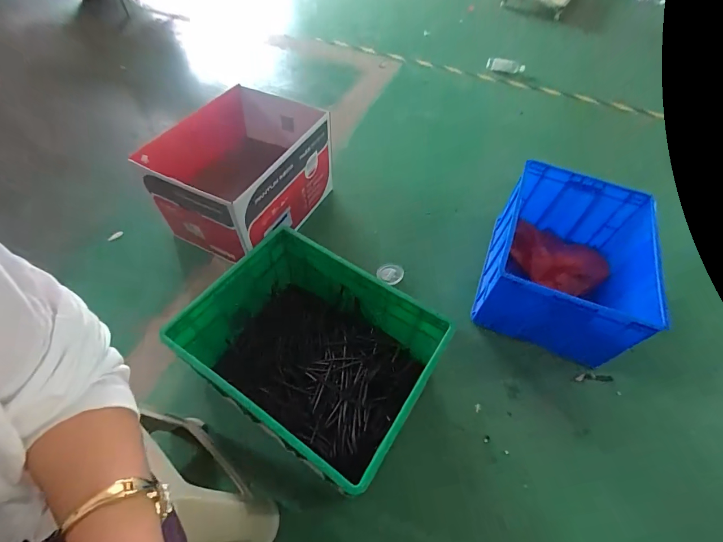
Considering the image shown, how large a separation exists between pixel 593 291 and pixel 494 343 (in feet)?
1.371

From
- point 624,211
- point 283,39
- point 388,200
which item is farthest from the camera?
point 283,39

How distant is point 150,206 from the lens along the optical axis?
3.986 ft

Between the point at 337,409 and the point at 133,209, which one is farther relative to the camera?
the point at 133,209

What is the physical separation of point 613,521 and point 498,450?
27.9 cm

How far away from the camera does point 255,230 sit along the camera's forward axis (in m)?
1.084

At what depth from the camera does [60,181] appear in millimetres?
1217

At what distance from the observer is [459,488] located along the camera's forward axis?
89.9cm

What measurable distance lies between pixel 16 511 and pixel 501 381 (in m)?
0.996

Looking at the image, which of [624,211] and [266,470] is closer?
[266,470]

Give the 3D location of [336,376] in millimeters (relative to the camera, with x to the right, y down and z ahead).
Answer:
(-64, 272, 911)

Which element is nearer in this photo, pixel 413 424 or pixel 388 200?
pixel 413 424

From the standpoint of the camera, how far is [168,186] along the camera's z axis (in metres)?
1.009

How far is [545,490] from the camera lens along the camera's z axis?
862 mm

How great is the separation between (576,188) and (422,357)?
2.548 feet

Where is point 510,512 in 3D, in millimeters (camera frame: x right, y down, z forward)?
(358, 581, 845)

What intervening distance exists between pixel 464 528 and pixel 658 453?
540 millimetres

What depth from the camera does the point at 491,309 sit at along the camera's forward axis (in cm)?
103.4

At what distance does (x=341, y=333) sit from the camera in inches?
38.96

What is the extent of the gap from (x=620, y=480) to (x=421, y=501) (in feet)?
1.616

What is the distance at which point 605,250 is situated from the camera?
50.35 inches

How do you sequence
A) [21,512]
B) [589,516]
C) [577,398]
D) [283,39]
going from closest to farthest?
[21,512]
[589,516]
[577,398]
[283,39]

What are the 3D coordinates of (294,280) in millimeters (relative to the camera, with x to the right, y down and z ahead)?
(-199, 29, 1038)
